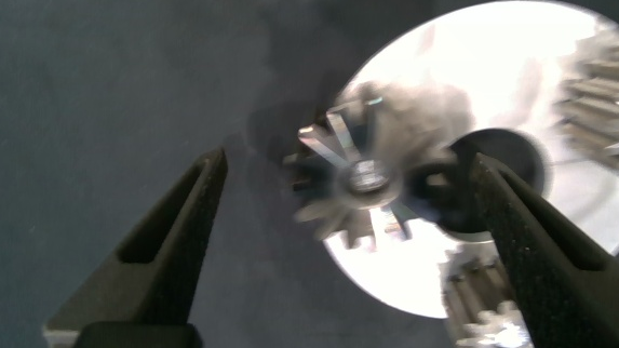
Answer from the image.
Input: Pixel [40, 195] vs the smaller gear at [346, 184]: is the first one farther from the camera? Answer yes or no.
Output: yes
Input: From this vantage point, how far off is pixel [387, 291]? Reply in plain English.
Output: Pixel [387, 291] appears at a camera distance of 6.5 inches.
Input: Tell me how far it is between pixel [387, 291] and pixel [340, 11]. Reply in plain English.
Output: The actual distance between pixel [387, 291] and pixel [340, 11] is close to 4.9 inches.
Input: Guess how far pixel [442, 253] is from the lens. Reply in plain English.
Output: From the viewpoint of this photo, pixel [442, 253] is 6.2 inches away.
